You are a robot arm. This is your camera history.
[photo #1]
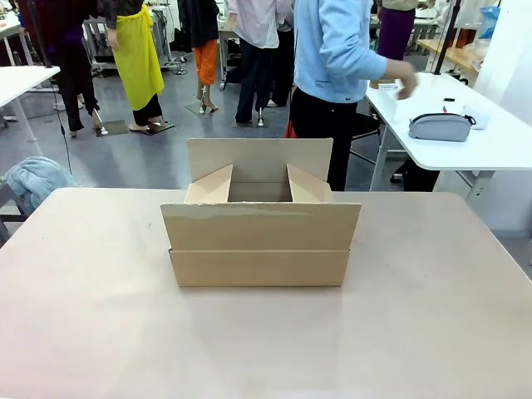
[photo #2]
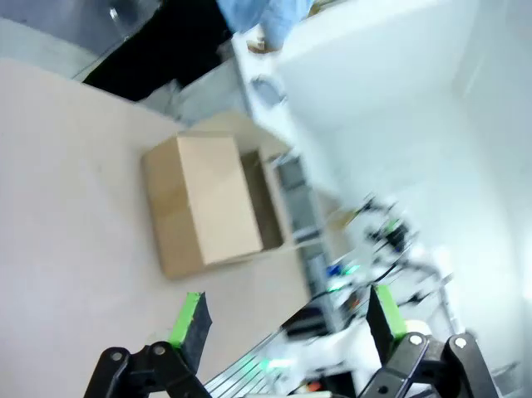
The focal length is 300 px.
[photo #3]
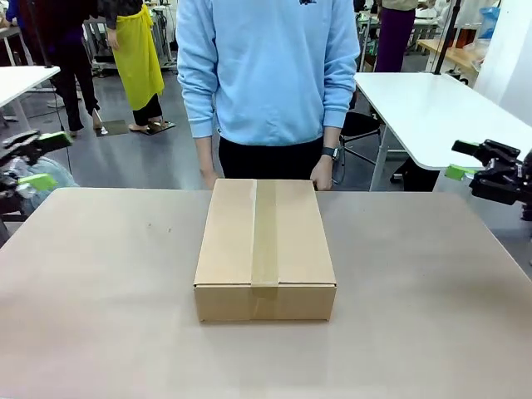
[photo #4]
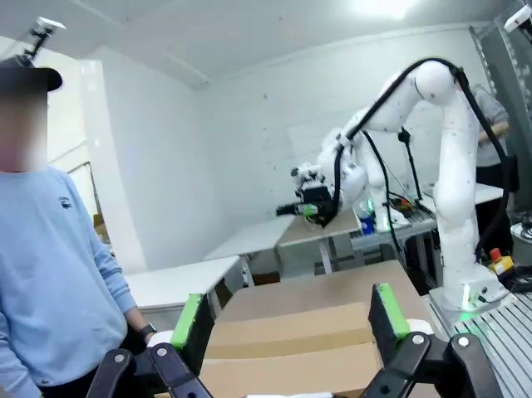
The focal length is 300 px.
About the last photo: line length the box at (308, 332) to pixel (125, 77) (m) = 2.100
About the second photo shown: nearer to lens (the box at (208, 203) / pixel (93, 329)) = pixel (93, 329)
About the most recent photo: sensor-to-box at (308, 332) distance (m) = 0.493
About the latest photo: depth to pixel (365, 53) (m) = 2.592
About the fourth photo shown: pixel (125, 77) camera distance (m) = 1.824
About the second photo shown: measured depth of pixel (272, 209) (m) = 0.748
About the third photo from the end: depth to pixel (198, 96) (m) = 2.248
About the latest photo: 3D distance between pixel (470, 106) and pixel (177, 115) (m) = 2.399
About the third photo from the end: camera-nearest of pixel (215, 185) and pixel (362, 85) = pixel (215, 185)
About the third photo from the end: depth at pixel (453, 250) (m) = 2.629
